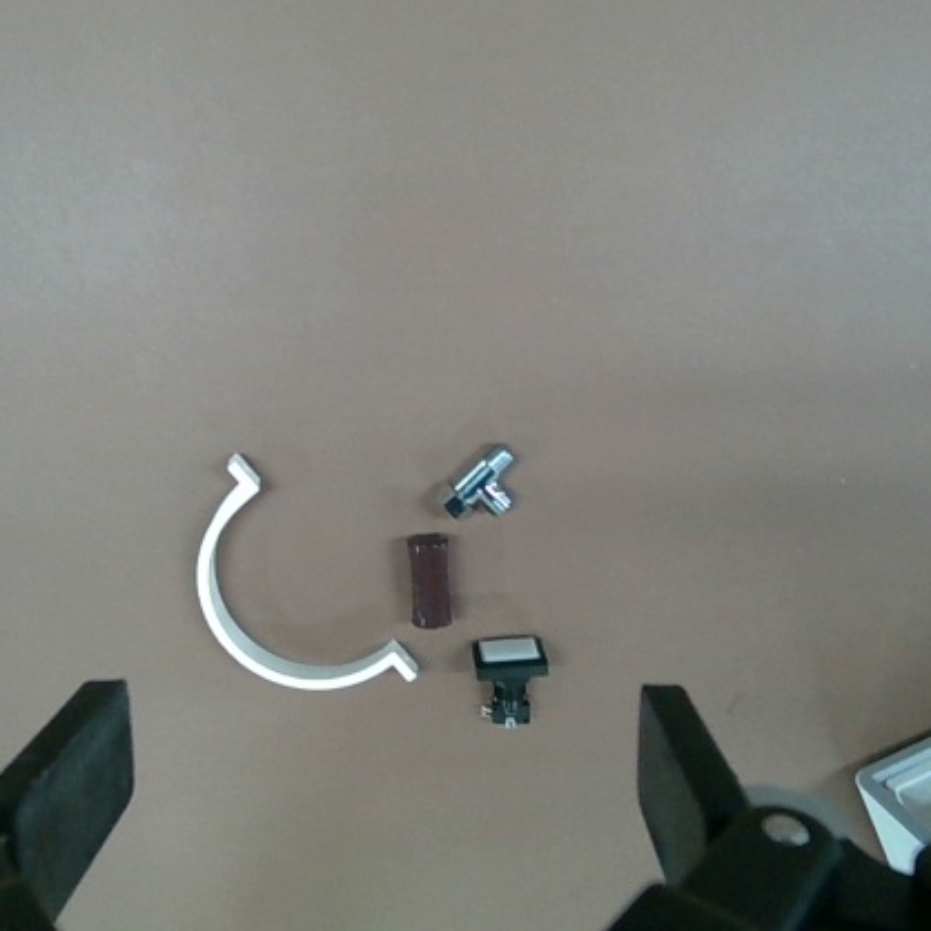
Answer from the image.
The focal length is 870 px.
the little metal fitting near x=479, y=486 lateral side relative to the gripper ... right
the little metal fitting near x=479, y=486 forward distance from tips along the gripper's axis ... 16.9in
